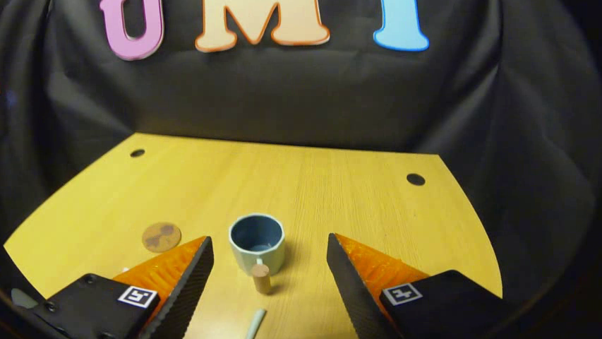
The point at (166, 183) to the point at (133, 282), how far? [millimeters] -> 515
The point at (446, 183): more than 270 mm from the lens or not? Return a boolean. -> True
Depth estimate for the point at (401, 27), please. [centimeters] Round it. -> 45
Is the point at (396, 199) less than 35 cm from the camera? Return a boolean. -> False
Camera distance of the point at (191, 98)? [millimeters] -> 603
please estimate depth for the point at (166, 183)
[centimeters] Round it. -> 51
